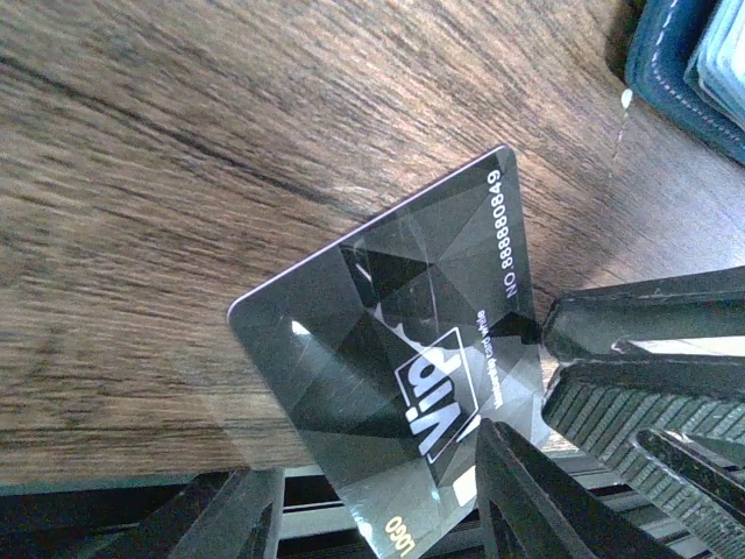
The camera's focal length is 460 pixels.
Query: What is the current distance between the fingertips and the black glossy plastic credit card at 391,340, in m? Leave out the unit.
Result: 0.030
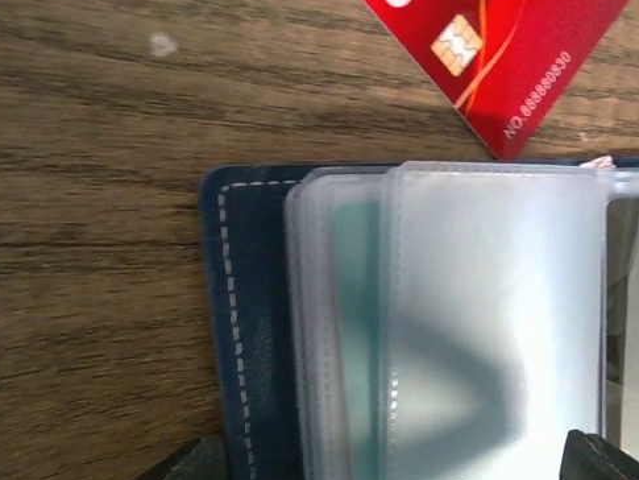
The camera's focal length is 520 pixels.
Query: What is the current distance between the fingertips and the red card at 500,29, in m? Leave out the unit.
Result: 0.095
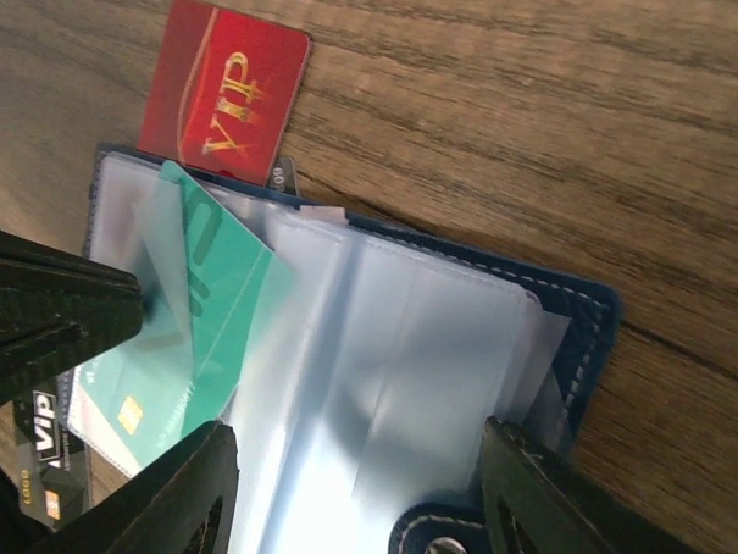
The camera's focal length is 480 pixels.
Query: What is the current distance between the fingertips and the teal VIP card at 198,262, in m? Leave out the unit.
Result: 0.067
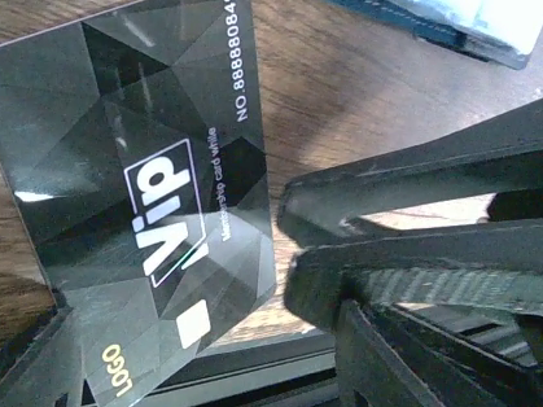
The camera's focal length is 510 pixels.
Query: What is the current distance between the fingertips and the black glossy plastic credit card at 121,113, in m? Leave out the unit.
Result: 0.044
